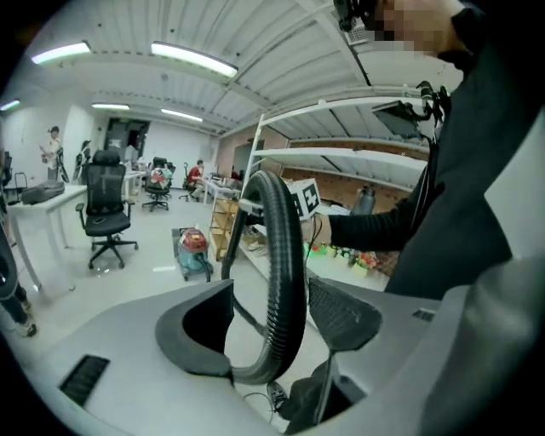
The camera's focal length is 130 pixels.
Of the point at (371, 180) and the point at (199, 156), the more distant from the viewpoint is the point at (199, 156).
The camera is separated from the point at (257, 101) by 2.2 meters.
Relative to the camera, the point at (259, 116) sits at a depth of 2.8 meters.
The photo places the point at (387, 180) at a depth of 1.0 meters.
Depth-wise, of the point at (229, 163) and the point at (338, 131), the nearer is the point at (338, 131).
